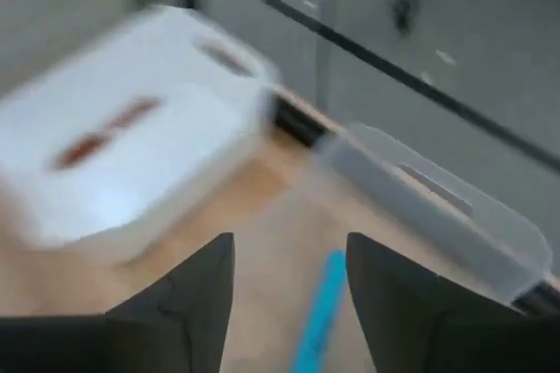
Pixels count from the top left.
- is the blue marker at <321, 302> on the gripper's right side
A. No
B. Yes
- B
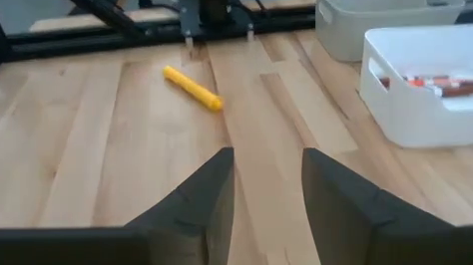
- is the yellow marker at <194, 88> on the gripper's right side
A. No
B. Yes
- A
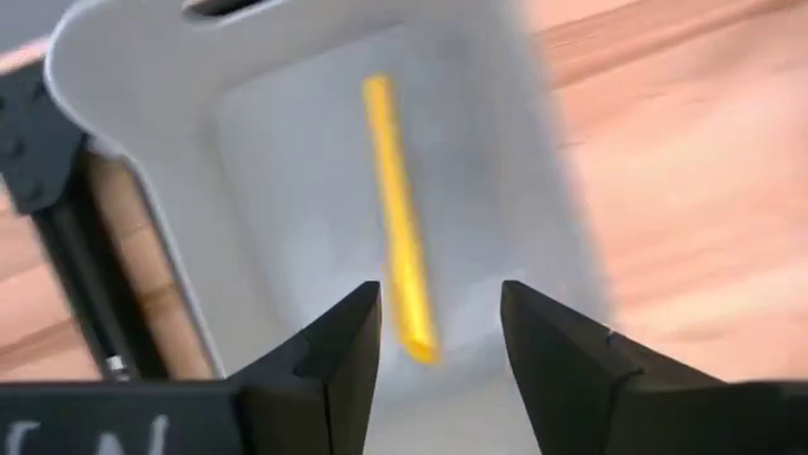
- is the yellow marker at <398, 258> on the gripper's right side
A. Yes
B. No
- B
